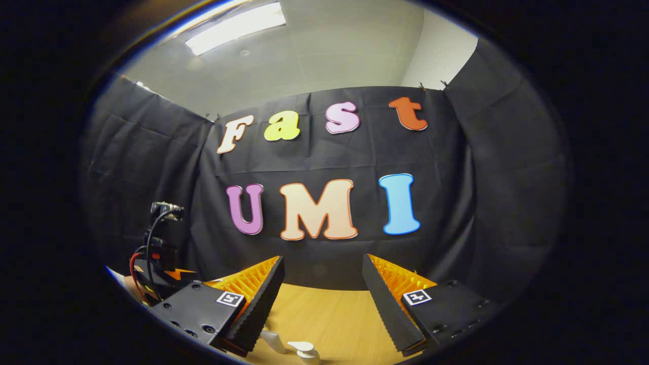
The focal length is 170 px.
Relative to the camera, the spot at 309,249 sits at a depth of 711 millimeters.
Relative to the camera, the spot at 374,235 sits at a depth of 656 millimeters.
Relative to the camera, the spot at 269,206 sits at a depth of 792 millimeters.
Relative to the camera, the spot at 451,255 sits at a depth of 552 millimeters.
